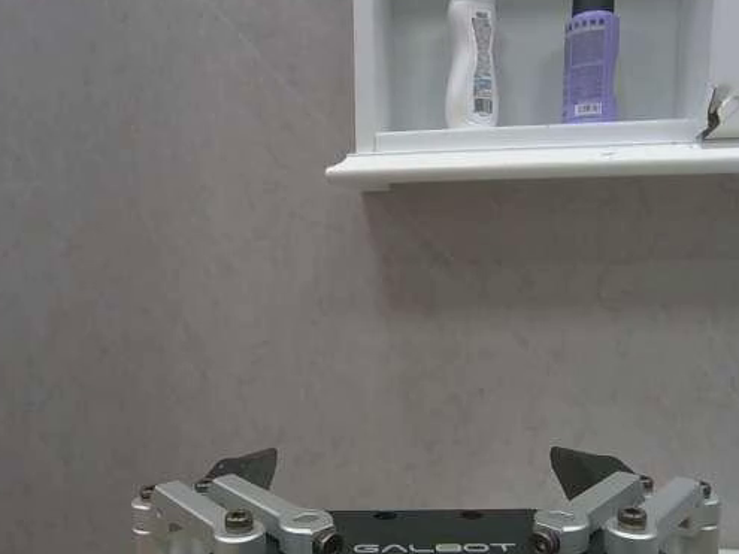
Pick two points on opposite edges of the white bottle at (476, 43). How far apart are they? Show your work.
Physical size ≈ 3.5 cm
Edges: (451, 43), (493, 43)
Size in the image = 493 − 451 = 42 px
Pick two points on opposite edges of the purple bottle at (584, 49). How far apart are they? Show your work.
Physical size ≈ 4.2 cm
Edges: (564, 49), (616, 51)
Size in the image = √((616 − 564)² + (51 − 49)²) = 52 px
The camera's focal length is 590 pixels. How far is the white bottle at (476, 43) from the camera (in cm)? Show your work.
Distance = focal length × physical size ÷ size in the image = 590 × 3.5 ÷ 42 = 49.2 cm
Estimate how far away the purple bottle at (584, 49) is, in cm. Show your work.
Distance = focal length × physical size ÷ size in the image = 590 × 4.2 ÷ 52 = 47.7 cm
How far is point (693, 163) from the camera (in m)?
0.43
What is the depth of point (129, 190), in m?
0.65
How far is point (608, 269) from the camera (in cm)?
56.0
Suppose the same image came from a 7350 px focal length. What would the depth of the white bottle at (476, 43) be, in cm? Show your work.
Distance = focal length × physical size ÷ size in the image = 7350 × 3.5 ÷ 42 = 612.5 cm
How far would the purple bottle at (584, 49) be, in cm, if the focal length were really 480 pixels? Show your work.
Distance = focal length × physical size ÷ size in the image = 480 × 4.2 ÷ 52 = 38.8 cm
